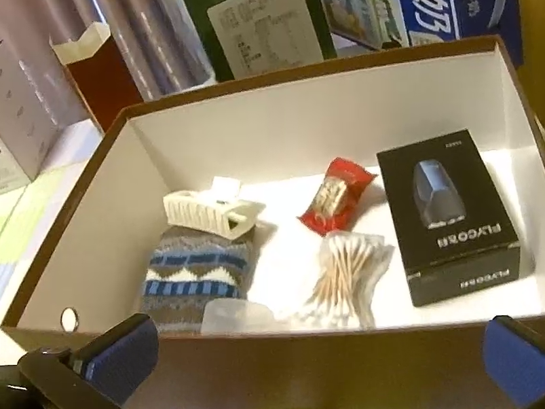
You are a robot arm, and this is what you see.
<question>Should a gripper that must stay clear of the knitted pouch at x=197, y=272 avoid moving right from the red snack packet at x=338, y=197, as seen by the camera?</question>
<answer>No.</answer>
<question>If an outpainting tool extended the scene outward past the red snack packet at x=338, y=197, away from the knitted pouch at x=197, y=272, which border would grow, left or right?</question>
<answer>Right.</answer>
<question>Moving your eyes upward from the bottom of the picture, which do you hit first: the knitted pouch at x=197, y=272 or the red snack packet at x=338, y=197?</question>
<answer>The knitted pouch.</answer>
